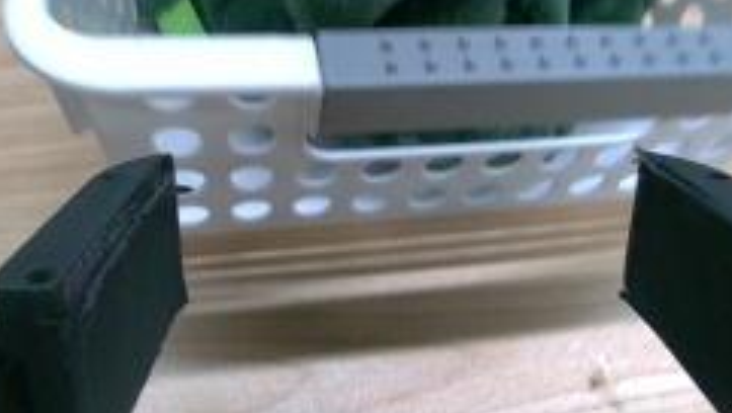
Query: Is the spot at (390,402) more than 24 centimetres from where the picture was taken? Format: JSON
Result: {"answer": false}
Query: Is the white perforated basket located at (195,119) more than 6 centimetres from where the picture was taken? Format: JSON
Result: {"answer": true}
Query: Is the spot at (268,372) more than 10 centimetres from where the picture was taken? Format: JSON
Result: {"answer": true}
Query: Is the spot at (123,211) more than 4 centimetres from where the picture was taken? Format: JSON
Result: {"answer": true}
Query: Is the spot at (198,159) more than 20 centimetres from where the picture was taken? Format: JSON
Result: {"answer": false}
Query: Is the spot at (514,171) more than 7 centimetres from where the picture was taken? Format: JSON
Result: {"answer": true}
